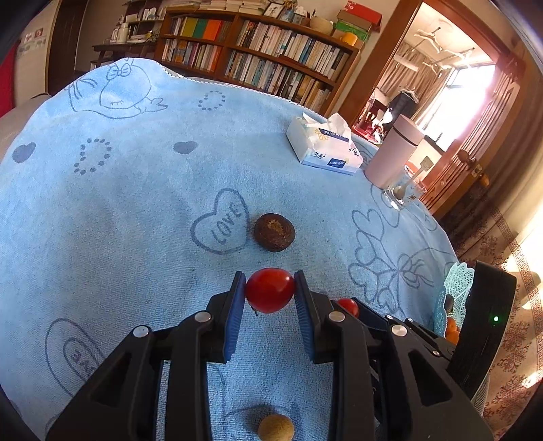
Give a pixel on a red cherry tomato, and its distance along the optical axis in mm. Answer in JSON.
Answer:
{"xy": [269, 289], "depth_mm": 114}

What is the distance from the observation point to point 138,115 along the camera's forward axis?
24.9 cm

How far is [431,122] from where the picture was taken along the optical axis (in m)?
2.77

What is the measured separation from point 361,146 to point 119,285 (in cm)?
53.5

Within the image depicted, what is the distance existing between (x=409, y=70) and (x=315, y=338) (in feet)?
17.91

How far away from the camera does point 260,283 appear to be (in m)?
0.12

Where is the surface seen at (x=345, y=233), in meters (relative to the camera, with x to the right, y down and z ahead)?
(0.099, 0.013, 0.258)

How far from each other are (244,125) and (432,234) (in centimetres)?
45.9

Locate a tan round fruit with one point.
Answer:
(276, 428)

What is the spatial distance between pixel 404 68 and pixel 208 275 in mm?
5431

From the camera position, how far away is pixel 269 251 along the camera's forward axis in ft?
0.66

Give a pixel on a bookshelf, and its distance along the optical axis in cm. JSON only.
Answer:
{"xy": [257, 51], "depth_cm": 101.1}

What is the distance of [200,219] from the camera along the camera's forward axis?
7.48 inches

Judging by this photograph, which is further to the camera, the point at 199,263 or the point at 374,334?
the point at 199,263

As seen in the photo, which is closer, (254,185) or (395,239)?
(254,185)

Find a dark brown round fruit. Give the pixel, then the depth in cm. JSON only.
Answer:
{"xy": [274, 232], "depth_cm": 19.1}

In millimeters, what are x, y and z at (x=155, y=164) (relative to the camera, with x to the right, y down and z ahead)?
(-130, -69, 207)

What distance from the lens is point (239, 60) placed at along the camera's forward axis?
109.6 cm

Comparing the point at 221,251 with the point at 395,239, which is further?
the point at 395,239

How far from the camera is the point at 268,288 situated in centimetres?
11.4

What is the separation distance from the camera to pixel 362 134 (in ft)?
8.06

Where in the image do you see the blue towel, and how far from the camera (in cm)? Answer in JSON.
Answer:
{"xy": [135, 189], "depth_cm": 17.9}
